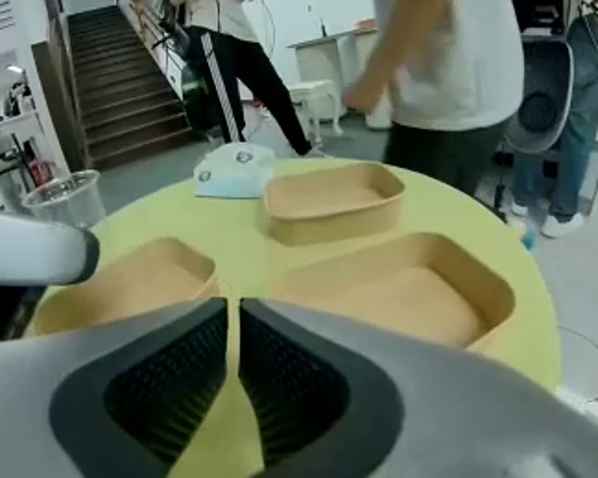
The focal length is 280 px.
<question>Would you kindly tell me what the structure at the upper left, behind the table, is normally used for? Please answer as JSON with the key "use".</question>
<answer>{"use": "walking up or down between floors"}</answer>
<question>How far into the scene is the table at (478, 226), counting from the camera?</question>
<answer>~32.0 cm</answer>
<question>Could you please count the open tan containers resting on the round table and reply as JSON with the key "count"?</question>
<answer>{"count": 3}</answer>
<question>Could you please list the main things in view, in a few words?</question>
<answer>Gripper, round table, tan containers, tissue pack, people, stairs, chair</answer>
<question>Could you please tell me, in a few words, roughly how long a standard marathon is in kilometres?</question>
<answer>About 42.2 kilometres</answer>
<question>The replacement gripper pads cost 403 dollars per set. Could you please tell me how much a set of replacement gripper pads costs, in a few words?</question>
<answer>403 dollars per set</answer>
